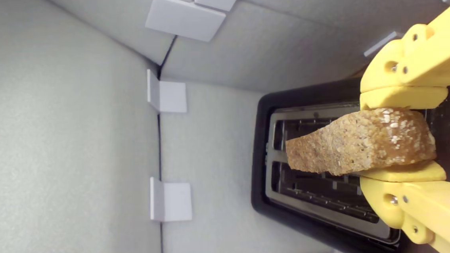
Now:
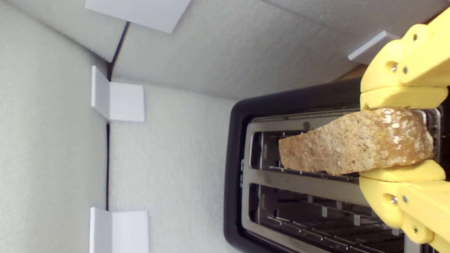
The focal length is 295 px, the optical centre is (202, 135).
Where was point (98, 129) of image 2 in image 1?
[152, 119]
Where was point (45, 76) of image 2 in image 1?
[117, 80]
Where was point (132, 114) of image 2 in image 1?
[177, 106]
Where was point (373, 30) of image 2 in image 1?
[384, 31]
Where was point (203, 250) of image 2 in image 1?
[234, 215]
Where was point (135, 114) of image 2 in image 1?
[179, 107]
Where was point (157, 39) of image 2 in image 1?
[197, 46]
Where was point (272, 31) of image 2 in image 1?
[293, 35]
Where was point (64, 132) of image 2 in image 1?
[130, 121]
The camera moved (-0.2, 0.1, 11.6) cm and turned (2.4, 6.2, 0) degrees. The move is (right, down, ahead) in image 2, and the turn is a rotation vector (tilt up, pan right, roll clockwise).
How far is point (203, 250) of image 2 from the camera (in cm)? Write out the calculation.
In image 1: (234, 215)
Lens distortion: small
Without the rotation = (234, 215) rotated by (-2.4, -6.2, 0) degrees = (202, 228)
Shift in y = 228 - 250 = -22 px
Pixels from centre = 228 - 135 = 93 px
Depth = (focal length * move down - pixels from centre * move ahead) / shift = (295 * 0.1 - 93 * 11.6) / (-22) = (29.5 - 1078.8) / (-22) = -1049.3 / (-22) = 47.7 cm
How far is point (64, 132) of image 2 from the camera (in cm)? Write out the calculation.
In image 1: (130, 121)
Lens distortion: small
Without the rotation = (130, 121) rotated by (-2.4, -6.2, 0) degrees = (95, 133)
Shift in x = 95 - 64 = 31 px
Pixels from centre = 95 - 202 = -107 px
Depth = (focal length * move right - pixels from centre * move ahead) / shift = (295 * (-0.2) - (-107) * 11.6) / 31 = (-59 - (-1241.2)) / 31 = 1182.2 / 31 = 38.1 cm
